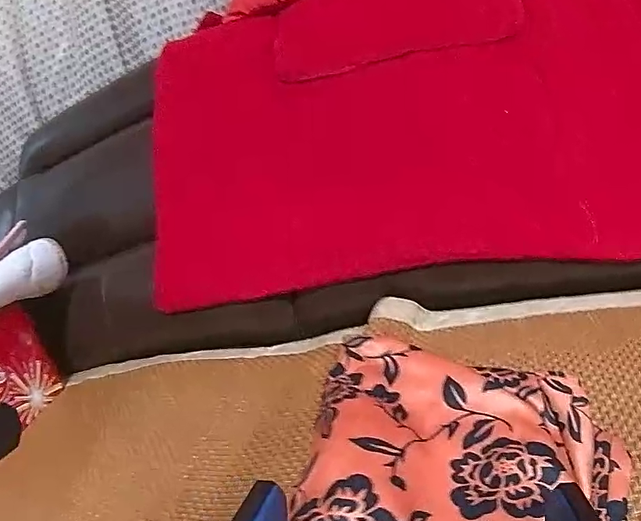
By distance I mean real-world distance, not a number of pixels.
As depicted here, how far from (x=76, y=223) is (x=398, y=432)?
0.835m

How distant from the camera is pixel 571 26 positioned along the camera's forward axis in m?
0.599

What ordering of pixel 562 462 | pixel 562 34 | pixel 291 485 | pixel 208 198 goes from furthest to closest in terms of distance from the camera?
pixel 208 198 > pixel 562 34 > pixel 291 485 > pixel 562 462

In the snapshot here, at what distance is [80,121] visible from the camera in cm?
93.3

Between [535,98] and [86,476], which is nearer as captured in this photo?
[86,476]

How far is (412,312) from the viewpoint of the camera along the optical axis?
595mm

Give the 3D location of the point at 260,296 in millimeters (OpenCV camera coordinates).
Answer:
(-90, 52, 713)

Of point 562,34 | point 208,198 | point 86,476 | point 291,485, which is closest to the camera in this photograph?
point 291,485

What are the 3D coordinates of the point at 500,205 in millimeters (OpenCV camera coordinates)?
(233, -78, 604)

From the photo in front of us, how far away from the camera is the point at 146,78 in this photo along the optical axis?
2.863 ft

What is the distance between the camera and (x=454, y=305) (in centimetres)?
61.6

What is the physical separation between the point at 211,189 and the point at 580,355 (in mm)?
586

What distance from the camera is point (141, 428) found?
0.563 meters

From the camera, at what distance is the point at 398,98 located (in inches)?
26.48

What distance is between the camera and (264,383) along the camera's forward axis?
0.569 m

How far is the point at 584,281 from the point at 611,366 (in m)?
0.194

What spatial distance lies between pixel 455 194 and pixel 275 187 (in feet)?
0.870

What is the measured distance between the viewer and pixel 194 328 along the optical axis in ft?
2.451

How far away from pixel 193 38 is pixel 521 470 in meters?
0.885

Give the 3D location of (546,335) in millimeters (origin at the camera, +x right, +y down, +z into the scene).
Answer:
(247, 77, 479)

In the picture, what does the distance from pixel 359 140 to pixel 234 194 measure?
208 millimetres

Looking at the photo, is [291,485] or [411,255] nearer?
[291,485]

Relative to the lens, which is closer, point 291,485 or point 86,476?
point 291,485
